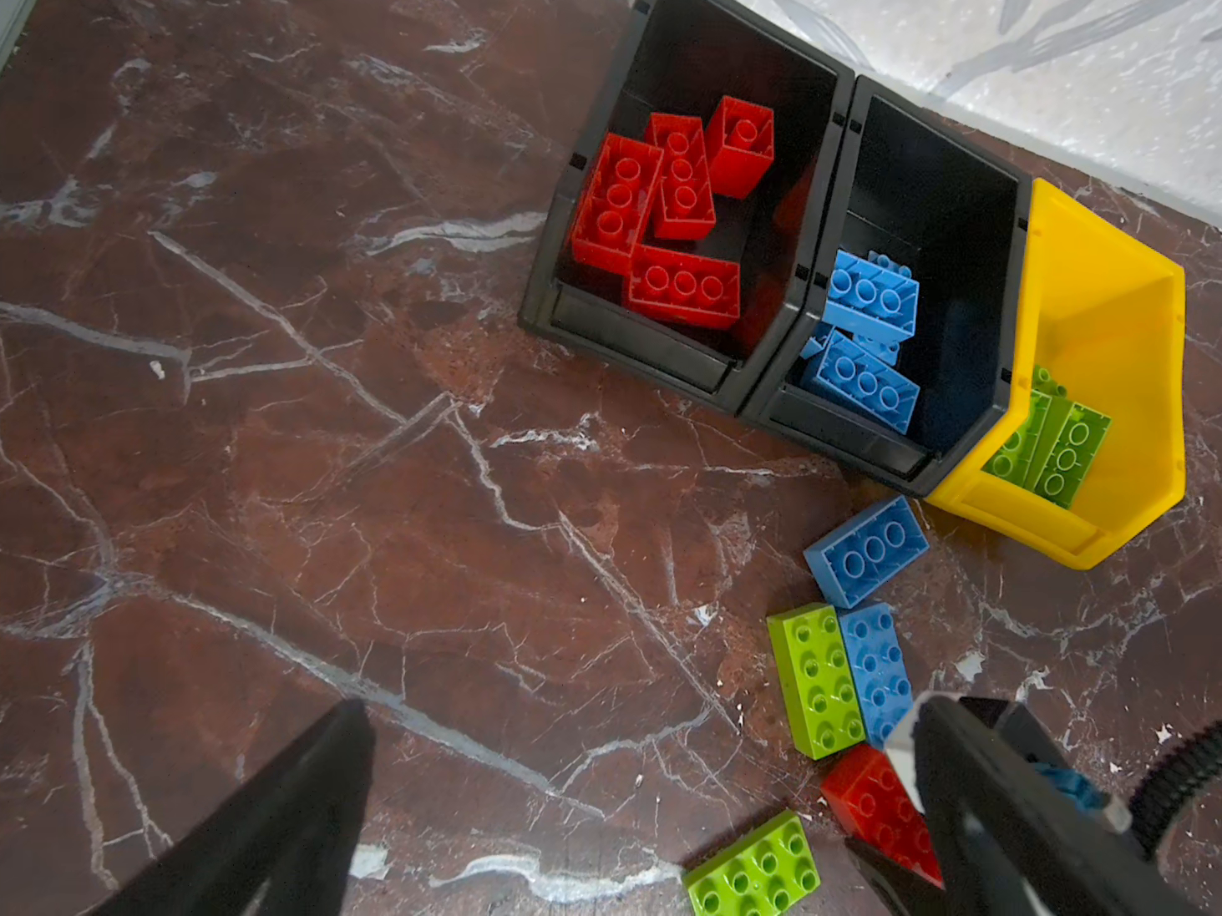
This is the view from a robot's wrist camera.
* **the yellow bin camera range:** 37.8cm
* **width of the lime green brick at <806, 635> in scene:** 3.7cm
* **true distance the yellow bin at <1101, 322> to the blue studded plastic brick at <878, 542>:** 22.6cm
